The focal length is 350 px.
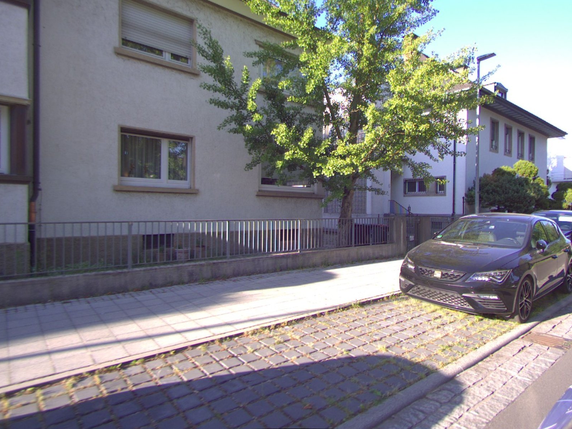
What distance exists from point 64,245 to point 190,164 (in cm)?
350

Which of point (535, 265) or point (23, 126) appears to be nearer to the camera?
point (535, 265)

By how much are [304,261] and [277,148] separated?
120 inches

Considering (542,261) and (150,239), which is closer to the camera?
(542,261)

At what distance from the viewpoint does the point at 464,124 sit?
1977 centimetres

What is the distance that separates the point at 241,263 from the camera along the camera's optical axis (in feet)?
23.5

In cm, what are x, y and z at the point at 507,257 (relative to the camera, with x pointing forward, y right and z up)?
(479, 304, -57)

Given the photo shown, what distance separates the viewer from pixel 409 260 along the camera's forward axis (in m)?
5.52

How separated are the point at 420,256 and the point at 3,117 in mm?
7711

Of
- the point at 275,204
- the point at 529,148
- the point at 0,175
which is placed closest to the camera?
the point at 0,175

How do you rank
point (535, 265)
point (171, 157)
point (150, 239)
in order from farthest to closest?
point (171, 157)
point (150, 239)
point (535, 265)

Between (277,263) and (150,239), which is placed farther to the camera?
(150,239)

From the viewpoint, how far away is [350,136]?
9.64m

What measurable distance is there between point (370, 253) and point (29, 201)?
26.1 ft

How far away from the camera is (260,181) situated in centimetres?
1343

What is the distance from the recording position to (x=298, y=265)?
26.5ft

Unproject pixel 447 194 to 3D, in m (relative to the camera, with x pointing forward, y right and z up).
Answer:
(20.63, 9.51, 1.12)

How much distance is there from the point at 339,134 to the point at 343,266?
12.0 ft

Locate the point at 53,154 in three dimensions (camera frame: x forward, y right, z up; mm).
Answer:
(7651, -4925, 1212)

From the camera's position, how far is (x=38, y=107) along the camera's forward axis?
7334 millimetres

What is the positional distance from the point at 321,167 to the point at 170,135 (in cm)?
408

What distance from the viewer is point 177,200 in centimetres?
934

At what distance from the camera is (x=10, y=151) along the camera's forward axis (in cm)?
667
